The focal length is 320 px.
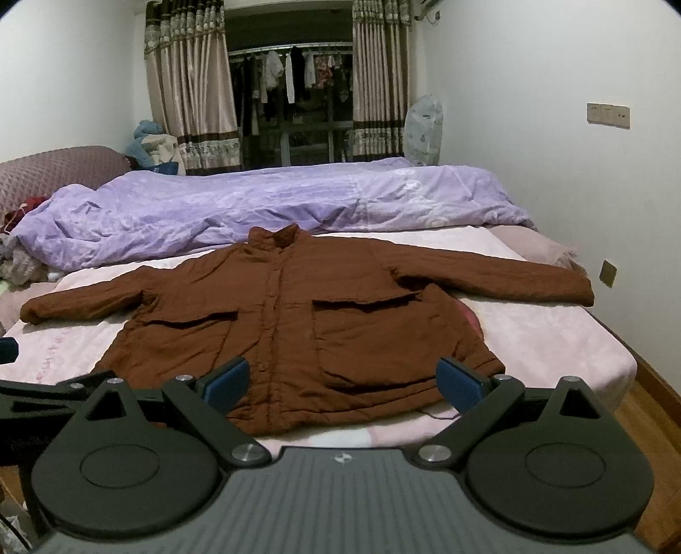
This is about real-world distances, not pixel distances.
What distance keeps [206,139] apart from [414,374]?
8.785 feet

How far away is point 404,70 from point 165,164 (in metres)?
2.264

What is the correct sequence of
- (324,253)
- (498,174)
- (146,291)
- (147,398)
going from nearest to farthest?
1. (147,398)
2. (146,291)
3. (324,253)
4. (498,174)

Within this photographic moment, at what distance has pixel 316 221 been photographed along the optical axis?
2.891 ft

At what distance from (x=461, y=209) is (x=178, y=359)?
841mm

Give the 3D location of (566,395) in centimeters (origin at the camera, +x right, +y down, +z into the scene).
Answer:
(6.2, 3.0, 6.8)

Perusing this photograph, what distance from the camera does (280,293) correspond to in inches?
21.70

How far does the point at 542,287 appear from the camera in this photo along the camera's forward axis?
52.8 centimetres

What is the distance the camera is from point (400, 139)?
104.39 inches

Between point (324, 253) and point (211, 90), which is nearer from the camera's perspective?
point (324, 253)

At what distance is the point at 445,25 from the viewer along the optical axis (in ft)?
6.050

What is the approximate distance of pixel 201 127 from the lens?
2265 millimetres

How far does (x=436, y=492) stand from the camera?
0.046m

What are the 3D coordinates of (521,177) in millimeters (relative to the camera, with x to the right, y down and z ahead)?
(1024, -628, 1544)

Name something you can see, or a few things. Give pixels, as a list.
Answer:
- wooden floor [647, 426]

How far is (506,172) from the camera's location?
5.517 ft

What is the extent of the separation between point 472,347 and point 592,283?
3.920ft

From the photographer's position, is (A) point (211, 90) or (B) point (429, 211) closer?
(B) point (429, 211)
